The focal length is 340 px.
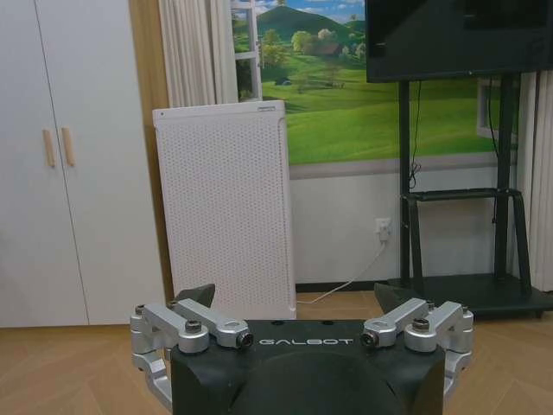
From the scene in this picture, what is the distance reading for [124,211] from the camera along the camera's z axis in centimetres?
153.8

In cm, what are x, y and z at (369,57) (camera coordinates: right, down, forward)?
(42.3, -71.7, 155.6)

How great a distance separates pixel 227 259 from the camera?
4.989 ft

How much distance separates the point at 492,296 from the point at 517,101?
102.9cm

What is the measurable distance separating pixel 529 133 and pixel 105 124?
80.40 inches

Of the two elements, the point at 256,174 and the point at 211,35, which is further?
the point at 211,35

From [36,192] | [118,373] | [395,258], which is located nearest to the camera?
[118,373]

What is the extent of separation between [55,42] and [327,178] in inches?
56.51

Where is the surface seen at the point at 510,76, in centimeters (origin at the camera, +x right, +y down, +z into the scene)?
(115.7, -68.0, 167.3)

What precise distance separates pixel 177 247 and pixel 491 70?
165.8 centimetres

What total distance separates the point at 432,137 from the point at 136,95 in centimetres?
151.9

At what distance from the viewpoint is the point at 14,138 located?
1.507 m

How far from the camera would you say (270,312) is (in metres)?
1.557

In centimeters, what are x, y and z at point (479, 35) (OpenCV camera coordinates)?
(91.9, -81.3, 153.4)

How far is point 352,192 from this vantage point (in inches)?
76.94

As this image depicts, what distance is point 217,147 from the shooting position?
1.435m

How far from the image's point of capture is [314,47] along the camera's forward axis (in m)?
1.828

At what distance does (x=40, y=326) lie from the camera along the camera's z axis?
169.2 centimetres

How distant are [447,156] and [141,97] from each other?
159.9cm

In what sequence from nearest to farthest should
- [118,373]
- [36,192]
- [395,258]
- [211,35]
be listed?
[118,373] < [36,192] < [211,35] < [395,258]

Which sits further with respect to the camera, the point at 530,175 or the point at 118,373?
the point at 530,175

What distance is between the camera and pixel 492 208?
191.1 cm
